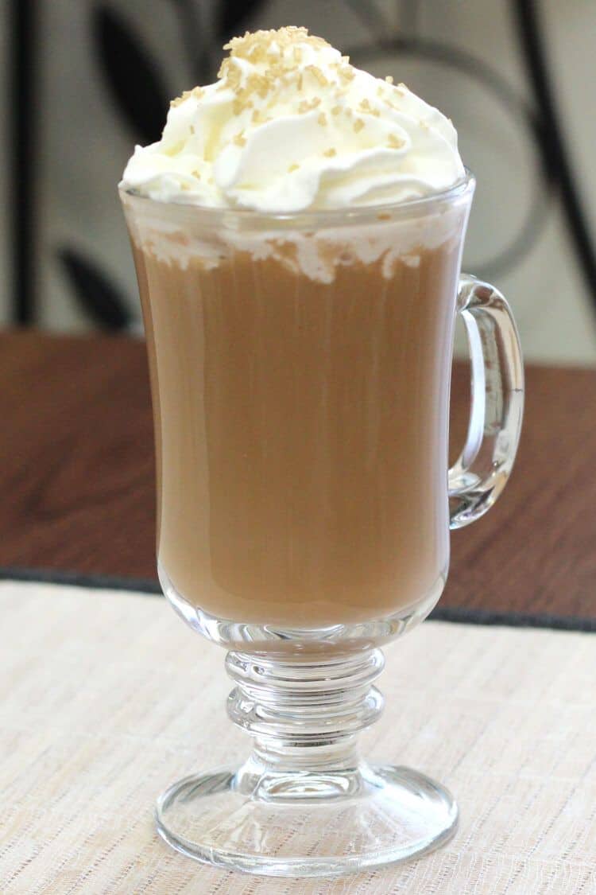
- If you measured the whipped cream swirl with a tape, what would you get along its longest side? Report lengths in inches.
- 3 inches
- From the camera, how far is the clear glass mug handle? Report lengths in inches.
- 20 inches
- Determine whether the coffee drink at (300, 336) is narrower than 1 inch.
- no
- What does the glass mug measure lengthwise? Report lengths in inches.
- 6 inches
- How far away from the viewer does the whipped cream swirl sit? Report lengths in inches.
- 18 inches
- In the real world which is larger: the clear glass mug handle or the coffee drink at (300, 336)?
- the coffee drink
